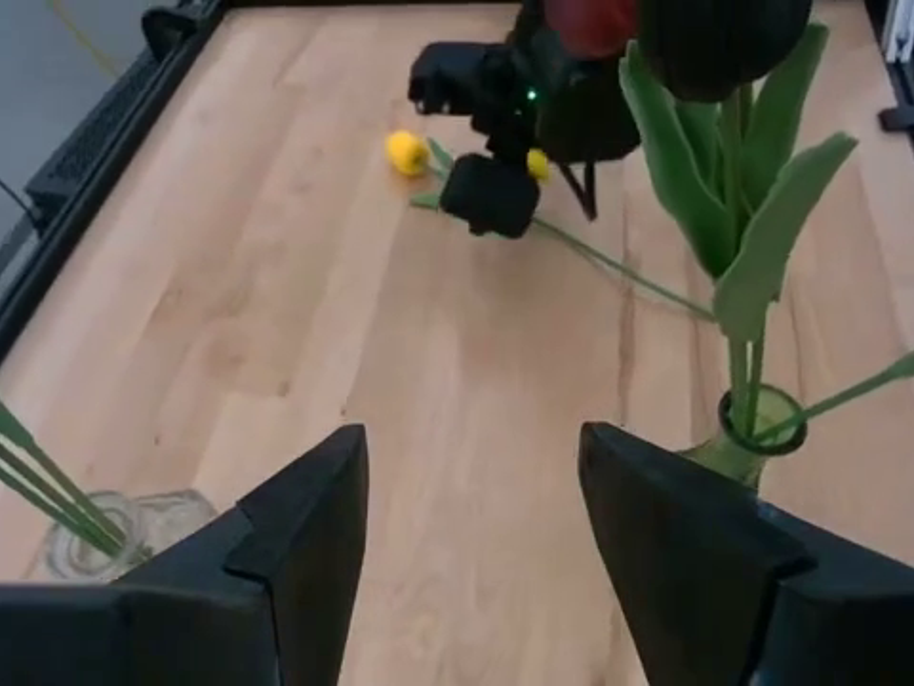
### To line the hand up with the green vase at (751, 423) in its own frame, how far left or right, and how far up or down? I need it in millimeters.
right by 138 mm and down by 68 mm

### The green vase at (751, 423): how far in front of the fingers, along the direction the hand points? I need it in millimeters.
146 mm

